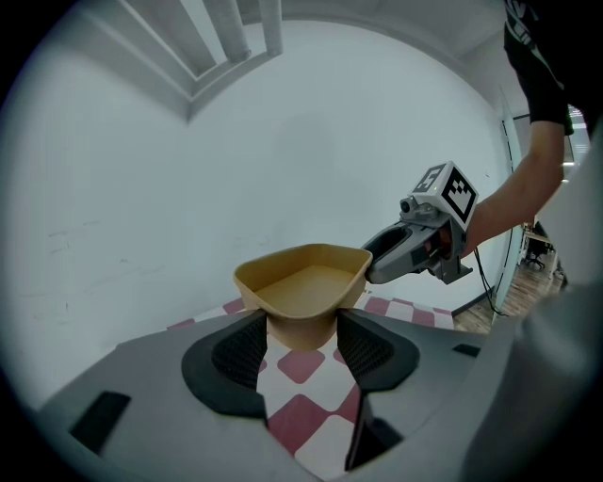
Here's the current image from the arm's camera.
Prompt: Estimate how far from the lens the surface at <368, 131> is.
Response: 58.3 centimeters.

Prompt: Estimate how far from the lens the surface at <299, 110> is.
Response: 55.6 centimeters.

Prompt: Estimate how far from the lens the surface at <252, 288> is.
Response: 13.8 centimeters.

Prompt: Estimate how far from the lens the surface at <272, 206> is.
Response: 65.8 centimeters.

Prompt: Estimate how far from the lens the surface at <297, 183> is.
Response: 63.8 centimeters.

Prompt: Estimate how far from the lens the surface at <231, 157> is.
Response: 59.9 centimeters.

